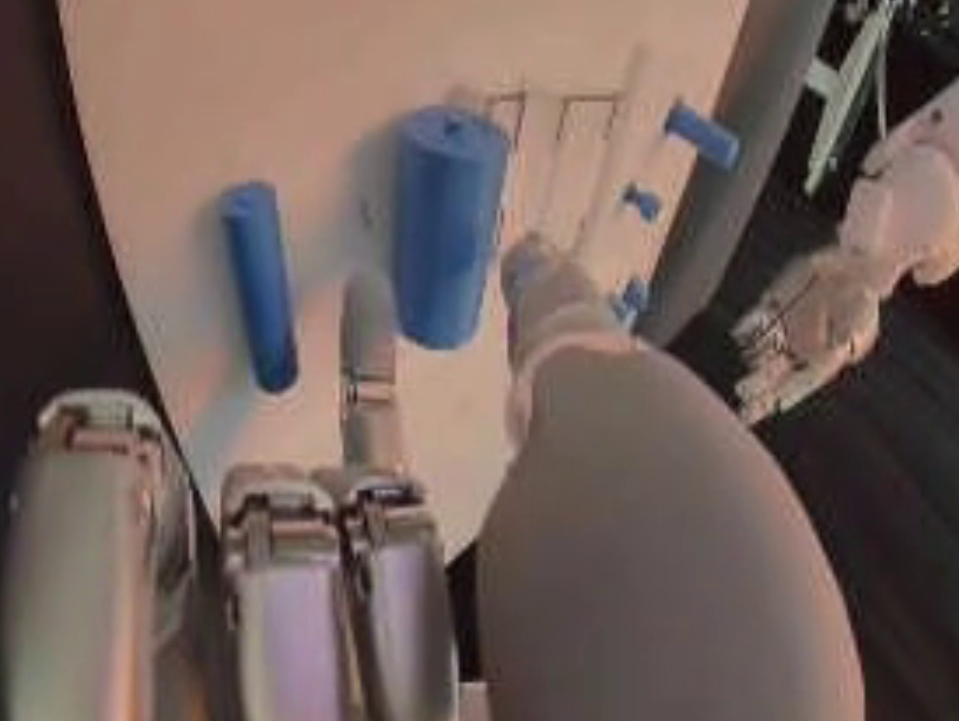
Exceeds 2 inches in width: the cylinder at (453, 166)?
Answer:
nope
